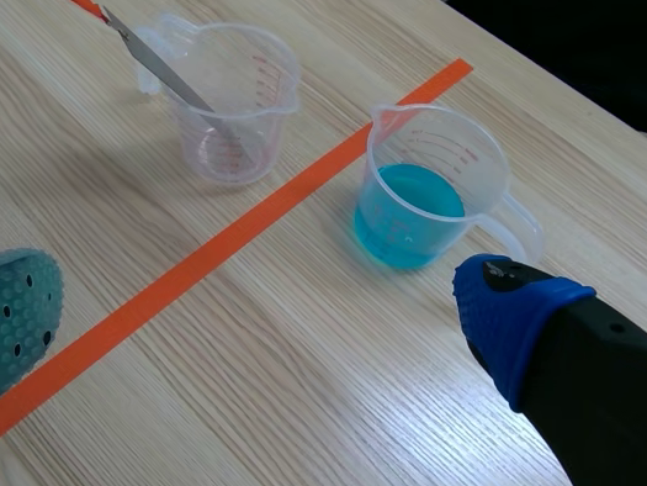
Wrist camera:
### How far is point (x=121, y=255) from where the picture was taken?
13.1 inches

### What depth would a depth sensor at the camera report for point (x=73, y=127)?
15.0 inches

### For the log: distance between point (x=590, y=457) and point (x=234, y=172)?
12.5 inches

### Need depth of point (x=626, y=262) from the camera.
16.0 inches

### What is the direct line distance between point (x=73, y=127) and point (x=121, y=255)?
5.0 inches

